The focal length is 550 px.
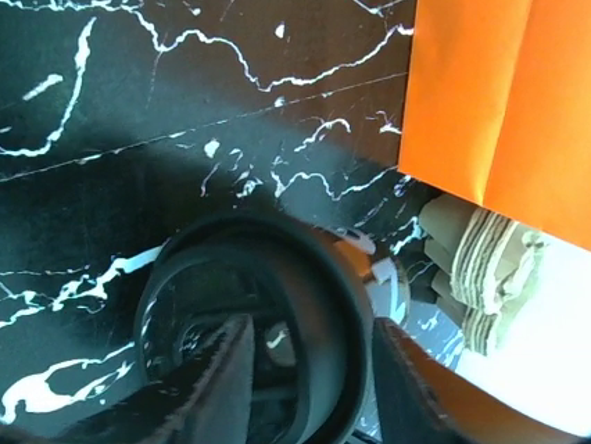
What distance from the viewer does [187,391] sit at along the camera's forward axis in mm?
89

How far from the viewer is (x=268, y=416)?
0.542 feet

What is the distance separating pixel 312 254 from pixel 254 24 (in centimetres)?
8.3

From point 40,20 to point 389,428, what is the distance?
0.123m

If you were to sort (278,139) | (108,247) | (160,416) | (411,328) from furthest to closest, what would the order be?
(411,328), (278,139), (108,247), (160,416)

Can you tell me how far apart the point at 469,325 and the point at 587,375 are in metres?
0.281

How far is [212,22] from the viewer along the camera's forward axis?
0.574ft

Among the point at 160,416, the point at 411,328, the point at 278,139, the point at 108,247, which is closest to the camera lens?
the point at 160,416

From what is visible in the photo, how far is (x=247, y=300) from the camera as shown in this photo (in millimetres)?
164

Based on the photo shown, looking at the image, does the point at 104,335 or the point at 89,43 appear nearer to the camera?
the point at 89,43

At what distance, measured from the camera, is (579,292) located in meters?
0.582

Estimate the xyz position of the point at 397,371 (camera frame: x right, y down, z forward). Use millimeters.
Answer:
(19, 28, 100)

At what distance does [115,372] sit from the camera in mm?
203

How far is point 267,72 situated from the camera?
203mm

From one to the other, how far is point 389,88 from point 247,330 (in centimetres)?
18.3

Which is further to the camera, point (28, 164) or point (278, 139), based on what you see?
point (278, 139)

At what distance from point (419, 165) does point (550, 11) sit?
106 millimetres

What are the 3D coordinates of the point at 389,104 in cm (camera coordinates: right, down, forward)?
(4.8, -6.0, 28.2)

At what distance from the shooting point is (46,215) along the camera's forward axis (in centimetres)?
15.5

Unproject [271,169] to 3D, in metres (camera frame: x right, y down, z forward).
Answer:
(-0.010, -0.021, 0.228)

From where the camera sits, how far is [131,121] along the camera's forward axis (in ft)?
0.543

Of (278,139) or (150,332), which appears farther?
(278,139)

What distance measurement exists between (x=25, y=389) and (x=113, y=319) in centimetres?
3.5
